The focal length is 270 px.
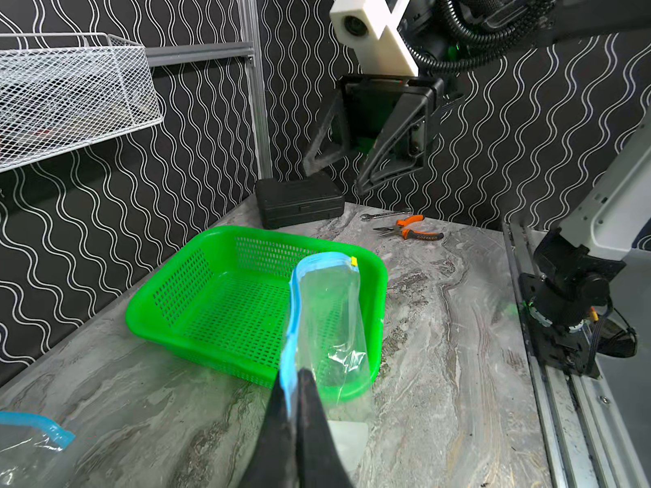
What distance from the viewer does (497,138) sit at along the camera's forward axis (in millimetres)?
670

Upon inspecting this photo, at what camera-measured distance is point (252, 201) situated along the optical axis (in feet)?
2.874

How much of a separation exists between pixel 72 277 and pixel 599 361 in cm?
86.8

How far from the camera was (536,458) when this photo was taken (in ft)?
1.194

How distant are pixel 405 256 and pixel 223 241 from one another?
1.363ft

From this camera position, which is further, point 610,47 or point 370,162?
point 610,47

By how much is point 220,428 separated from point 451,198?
726mm

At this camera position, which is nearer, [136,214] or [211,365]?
[211,365]

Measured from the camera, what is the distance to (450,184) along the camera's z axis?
764mm

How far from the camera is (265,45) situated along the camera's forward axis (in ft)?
2.484

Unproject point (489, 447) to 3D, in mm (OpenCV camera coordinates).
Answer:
(199, 233, 369)

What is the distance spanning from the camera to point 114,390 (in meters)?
0.390

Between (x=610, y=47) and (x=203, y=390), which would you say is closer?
(x=203, y=390)

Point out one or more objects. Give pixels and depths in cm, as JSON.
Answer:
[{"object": "black case", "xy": [298, 203], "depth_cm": 71.2}]

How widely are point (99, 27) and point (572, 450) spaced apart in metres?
0.894

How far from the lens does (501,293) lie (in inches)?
22.64

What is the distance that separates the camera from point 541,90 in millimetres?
599

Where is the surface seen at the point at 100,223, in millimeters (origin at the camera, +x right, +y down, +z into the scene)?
(-431, -37, 480)
